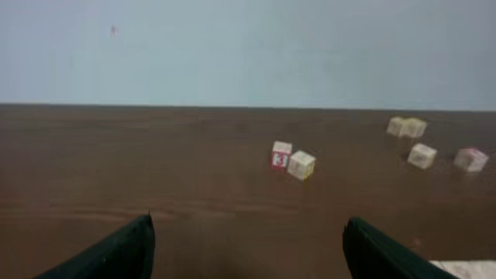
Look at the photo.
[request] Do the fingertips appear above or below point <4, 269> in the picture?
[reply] Above
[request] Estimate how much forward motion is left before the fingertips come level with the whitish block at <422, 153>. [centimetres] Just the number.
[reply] 30.5
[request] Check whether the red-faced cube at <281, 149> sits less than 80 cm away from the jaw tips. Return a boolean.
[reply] True
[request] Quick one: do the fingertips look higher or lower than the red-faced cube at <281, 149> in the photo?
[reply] Lower
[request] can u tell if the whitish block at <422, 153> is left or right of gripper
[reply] right
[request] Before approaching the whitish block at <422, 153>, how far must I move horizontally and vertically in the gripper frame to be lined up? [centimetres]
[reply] right: 29.8, then down: 13.8
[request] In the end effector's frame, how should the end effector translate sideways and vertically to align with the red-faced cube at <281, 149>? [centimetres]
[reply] right: 5.2, then down: 12.1
